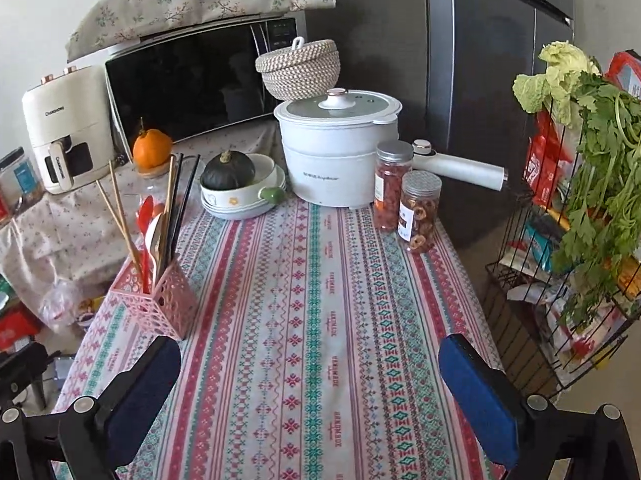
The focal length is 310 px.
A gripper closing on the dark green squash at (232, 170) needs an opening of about 4.0 inches.
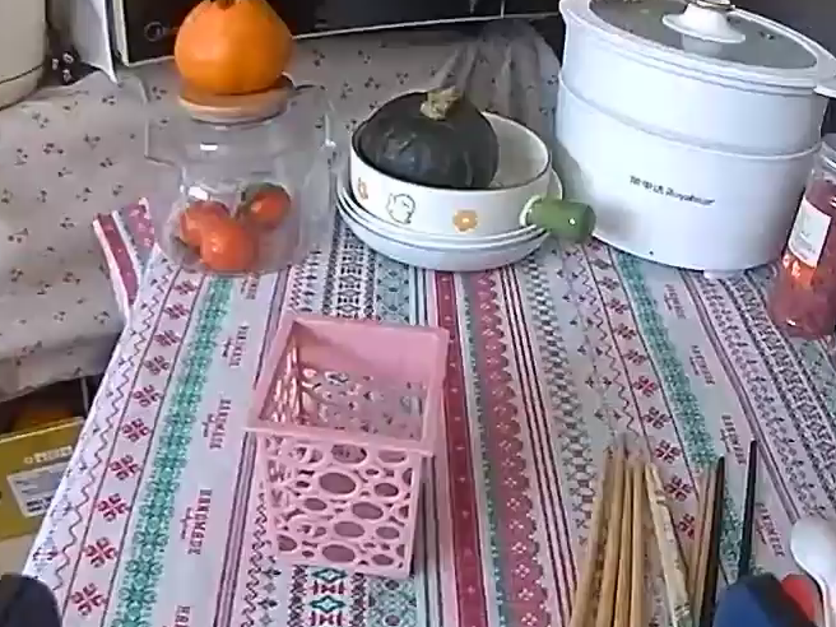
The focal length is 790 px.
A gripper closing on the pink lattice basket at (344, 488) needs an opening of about 2.9 inches.
